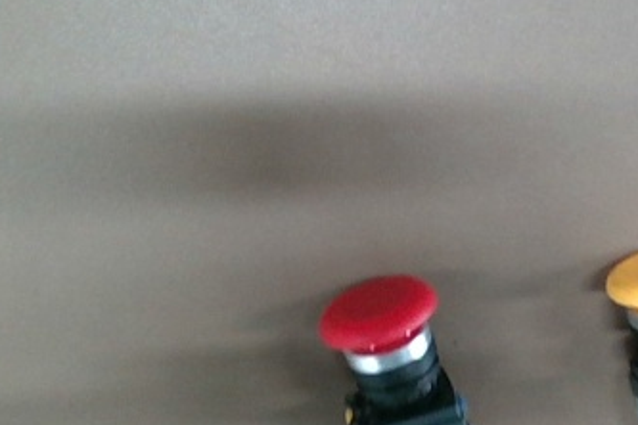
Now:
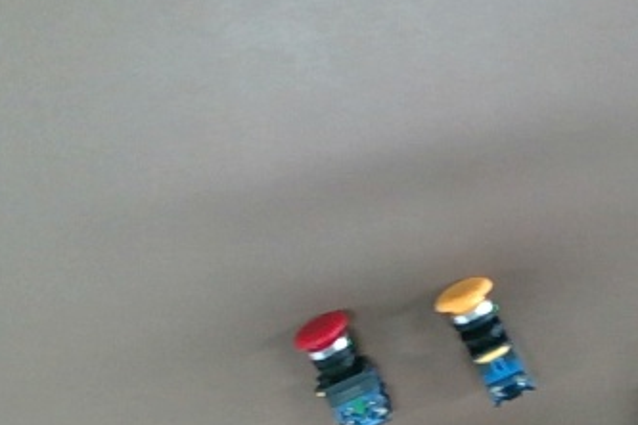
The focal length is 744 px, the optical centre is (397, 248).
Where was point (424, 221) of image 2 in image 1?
[608, 124]
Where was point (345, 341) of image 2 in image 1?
[425, 344]
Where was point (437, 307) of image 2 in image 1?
[611, 294]
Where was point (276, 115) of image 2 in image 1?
out of view
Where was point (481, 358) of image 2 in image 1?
out of view
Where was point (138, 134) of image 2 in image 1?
out of view
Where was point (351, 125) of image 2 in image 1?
out of view
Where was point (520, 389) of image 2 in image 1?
out of view
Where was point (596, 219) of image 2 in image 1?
out of view
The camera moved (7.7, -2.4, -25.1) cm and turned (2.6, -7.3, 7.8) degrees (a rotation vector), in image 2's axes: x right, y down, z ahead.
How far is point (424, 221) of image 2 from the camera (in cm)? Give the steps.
Match in image 1: (608, 124)
Lens distortion: small
With the camera's turn undone = (608, 124) rotated by (-2.6, 7.3, -7.8) degrees = (695, 119)
Parallax in x = 695 - 424 = 271 px
Pixels from centre = 695 - 397 = 298 px
Depth = (focal length × move right - pixels from centre × move ahead) / parallax = (744 × 7.7 - 298 × (-25.1)) / 271 = (5728.8 - (-7479.8)) / 271 = 13208.6 / 271 = 48.7 cm
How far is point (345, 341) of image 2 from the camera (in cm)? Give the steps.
Match in image 1: (425, 344)
Lens distortion: small
With the camera's turn undone = (425, 344) rotated by (-2.6, 7.3, -7.8) degrees = (537, 369)
Parallax in x = 537 - 345 = 192 px
Pixels from centre = 537 - 397 = 140 px
Depth = (focal length × move right - pixels from centre × move ahead) / parallax = (744 × 7.7 - 140 × (-25.1)) / 192 = (5728.8 - (-3514)) / 192 = 9242.8 / 192 = 48.1 cm
